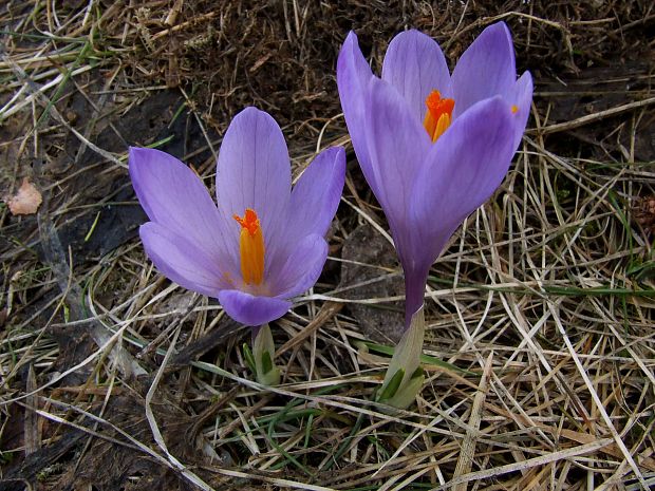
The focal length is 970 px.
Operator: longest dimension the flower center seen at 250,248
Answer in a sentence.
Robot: Along its longest axis, the flower center seen at 250,248 measures 2.0 cm.
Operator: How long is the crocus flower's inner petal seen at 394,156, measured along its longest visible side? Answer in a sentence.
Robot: In real life, the crocus flower's inner petal seen at 394,156 is about 4.1 cm long.
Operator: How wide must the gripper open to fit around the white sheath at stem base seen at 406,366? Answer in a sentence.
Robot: For the white sheath at stem base seen at 406,366, the width is 0.9 cm.
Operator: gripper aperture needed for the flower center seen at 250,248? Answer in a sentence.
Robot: For the flower center seen at 250,248, the width is 0.6 cm.
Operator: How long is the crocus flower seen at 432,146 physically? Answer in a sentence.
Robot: The actual length of the crocus flower seen at 432,146 is close to 8.4 cm.
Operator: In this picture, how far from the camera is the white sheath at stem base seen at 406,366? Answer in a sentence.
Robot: In this image, the depth of the white sheath at stem base seen at 406,366 is roughly 26.3 cm.
